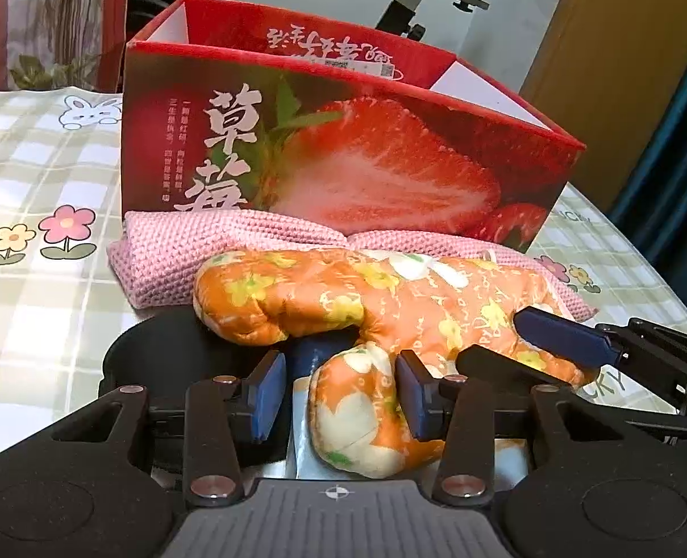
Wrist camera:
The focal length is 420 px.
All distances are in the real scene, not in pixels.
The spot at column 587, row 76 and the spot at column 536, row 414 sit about 79.3 centimetres from each other.
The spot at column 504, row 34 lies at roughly 88.2 centimetres from the camera.
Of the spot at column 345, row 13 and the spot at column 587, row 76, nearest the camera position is the spot at column 587, row 76.
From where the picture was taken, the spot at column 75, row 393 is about 16.7 centimetres away.
